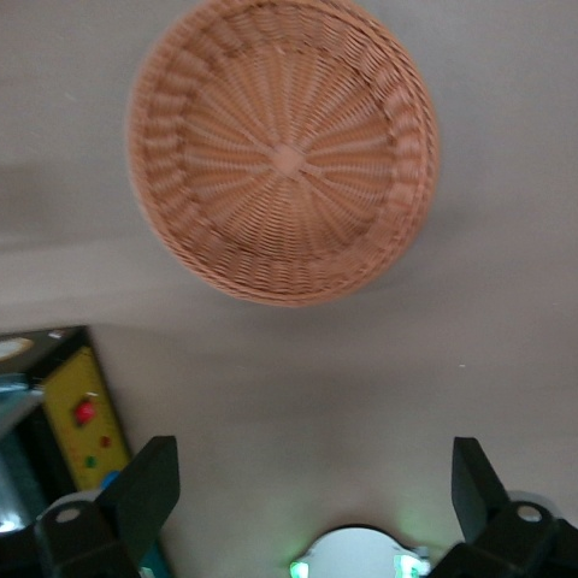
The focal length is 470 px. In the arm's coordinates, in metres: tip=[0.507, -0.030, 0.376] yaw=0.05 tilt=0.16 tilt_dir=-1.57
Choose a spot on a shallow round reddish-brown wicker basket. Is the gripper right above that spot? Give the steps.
Shallow round reddish-brown wicker basket: at (284, 141)
Going straight down, the gripper lands at: (342, 235)
Offset right in the picture ≈ -0.059 m
Offset up in the picture ≈ 0.099 m
Picture right, in the arm's axes = (cos(yaw), sin(yaw)) = (cos(0.05), sin(0.05)) = (0.999, 0.050)
Picture up, in the arm's axes = (-sin(yaw), cos(yaw)) = (-0.050, 0.999)
Move = offset right × picture right + offset up × picture up = -0.059 × (0.999, 0.050) + 0.099 × (-0.050, 0.999) = (-0.064, 0.096) m
New position = tip + move = (0.507, -0.030) + (-0.064, 0.096) = (0.443, 0.066) m
Distance to move = √((-0.064)² + 0.096²) = 0.115 m
Lined up (within 0.02 m)? 0.115 ≥ 0.02, so no
